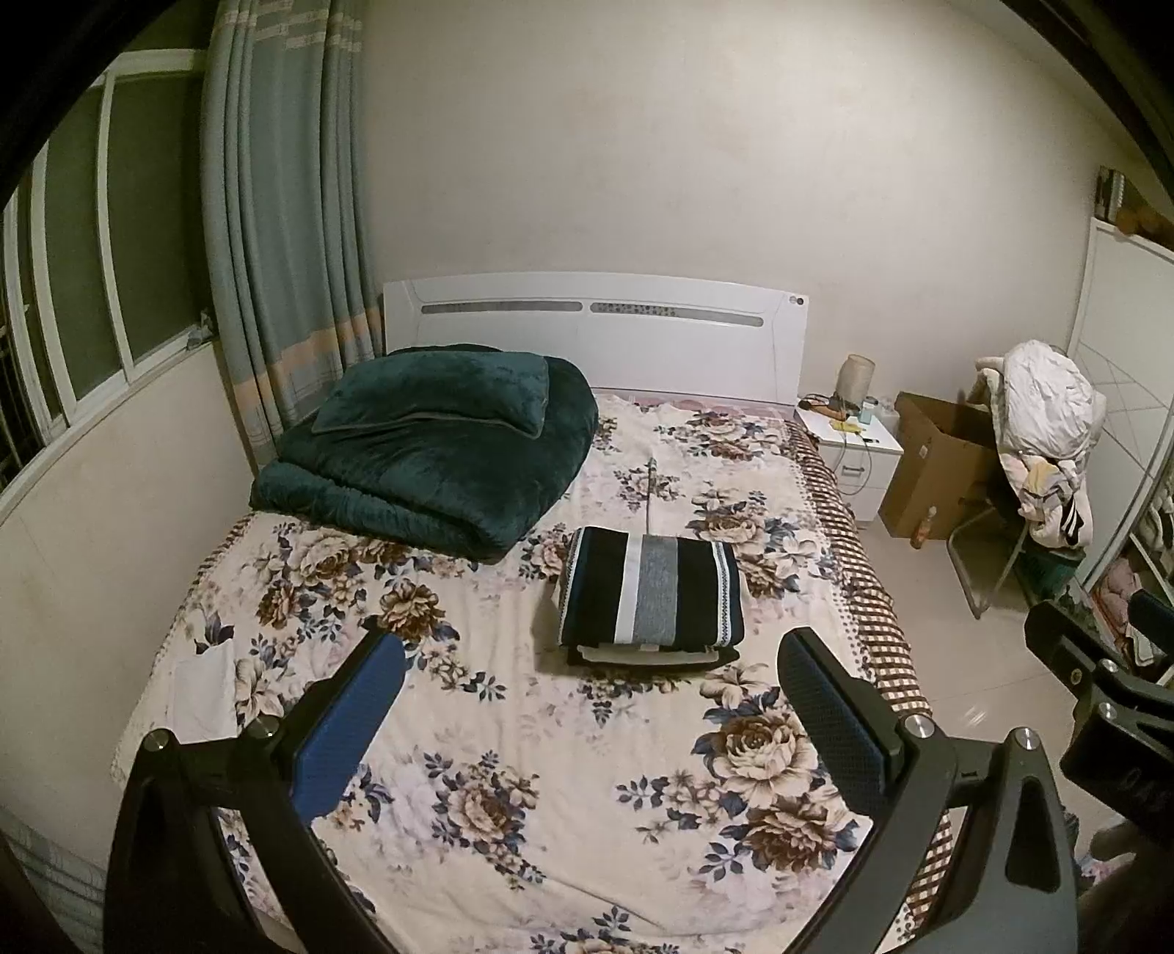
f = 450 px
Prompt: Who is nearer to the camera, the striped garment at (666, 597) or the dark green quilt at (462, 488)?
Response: the striped garment

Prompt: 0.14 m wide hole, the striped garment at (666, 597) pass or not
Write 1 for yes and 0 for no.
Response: 0

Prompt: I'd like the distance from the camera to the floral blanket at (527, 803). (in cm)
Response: approx. 51.9 cm

